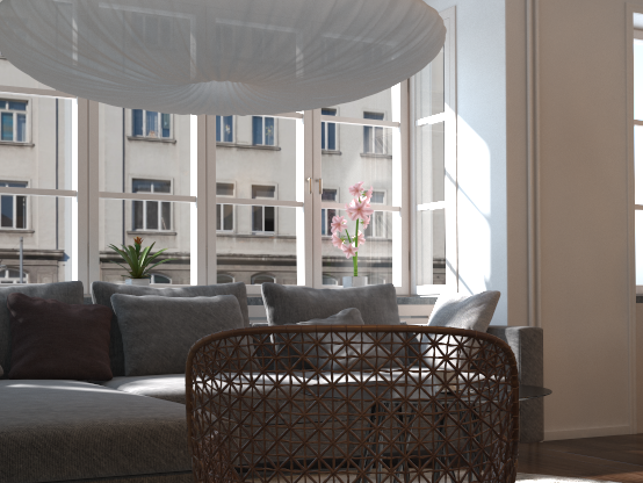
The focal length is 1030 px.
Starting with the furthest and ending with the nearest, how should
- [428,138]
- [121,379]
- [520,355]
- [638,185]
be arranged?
[428,138]
[638,185]
[520,355]
[121,379]

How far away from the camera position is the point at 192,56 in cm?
293

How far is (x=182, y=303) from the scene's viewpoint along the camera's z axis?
4.95 meters

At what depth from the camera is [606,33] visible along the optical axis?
612cm

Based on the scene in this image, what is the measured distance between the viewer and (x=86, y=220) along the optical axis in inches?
217

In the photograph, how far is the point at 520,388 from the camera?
11.5 feet

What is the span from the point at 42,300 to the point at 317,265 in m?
1.97

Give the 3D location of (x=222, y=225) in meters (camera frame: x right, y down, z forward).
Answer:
(-5.37, -0.83, 55.39)

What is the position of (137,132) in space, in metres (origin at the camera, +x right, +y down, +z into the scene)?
(-10.01, -5.88, 55.81)

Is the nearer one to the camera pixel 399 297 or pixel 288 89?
pixel 288 89

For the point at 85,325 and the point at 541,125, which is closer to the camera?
the point at 85,325

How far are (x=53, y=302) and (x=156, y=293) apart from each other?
1.85ft

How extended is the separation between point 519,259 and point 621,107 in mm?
1191

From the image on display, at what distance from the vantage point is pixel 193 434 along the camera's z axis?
6.92 ft

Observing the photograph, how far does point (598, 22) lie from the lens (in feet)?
20.0

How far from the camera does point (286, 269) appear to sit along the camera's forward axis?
5510 cm

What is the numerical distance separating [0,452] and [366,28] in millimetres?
1564

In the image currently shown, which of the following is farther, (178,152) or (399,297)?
(178,152)

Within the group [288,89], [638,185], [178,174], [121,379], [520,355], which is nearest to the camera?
[288,89]

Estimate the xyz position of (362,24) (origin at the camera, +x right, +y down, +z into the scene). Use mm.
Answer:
(114, -603, 2905)

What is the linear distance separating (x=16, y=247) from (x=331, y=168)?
18197mm

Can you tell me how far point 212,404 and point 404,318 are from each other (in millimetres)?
4101

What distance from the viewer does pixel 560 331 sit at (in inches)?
229
